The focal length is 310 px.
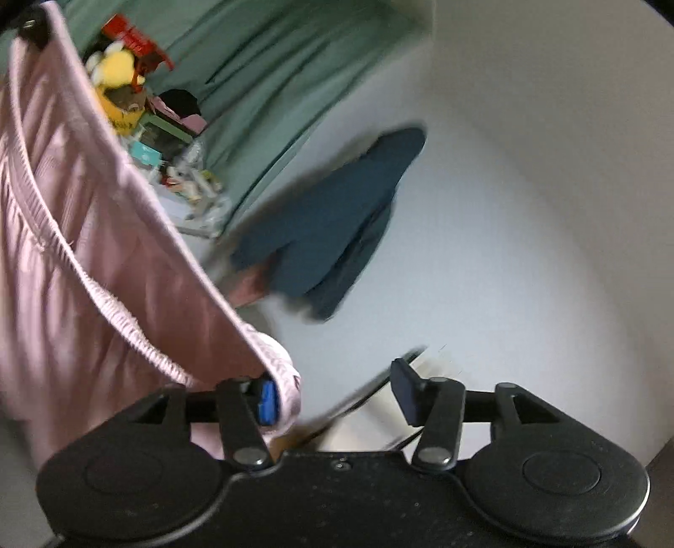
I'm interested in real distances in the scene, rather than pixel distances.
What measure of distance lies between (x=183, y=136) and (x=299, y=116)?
55.5cm

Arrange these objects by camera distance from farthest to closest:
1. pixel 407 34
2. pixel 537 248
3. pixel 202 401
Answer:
1. pixel 537 248
2. pixel 407 34
3. pixel 202 401

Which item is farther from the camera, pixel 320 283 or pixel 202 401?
pixel 320 283

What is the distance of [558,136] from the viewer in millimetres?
1016

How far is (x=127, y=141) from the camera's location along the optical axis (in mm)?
709

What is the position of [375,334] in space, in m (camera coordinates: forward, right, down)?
(1.666, 0.168, 0.220)

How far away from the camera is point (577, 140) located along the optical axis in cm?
92.1

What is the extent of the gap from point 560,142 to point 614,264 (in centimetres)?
75.7

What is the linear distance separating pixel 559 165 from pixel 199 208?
1.64m

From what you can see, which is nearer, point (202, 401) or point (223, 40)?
point (202, 401)

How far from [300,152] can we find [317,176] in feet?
0.93

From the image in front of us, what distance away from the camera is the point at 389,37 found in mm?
1045

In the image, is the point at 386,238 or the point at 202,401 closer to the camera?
the point at 202,401

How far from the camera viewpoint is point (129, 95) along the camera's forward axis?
2.381 feet

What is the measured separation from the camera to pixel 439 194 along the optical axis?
5.116ft

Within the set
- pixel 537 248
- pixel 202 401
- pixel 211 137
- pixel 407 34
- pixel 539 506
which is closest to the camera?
pixel 539 506

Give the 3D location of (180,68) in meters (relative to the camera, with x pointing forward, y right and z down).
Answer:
(1.048, -0.767, -1.050)

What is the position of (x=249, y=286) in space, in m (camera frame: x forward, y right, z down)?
(1.410, -0.435, -0.032)

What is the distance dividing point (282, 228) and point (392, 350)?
0.89 m

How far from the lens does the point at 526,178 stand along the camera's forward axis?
1.47 m

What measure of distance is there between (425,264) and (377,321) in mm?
388

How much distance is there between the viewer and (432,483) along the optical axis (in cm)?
5.0

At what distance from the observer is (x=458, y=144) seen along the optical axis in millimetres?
1528
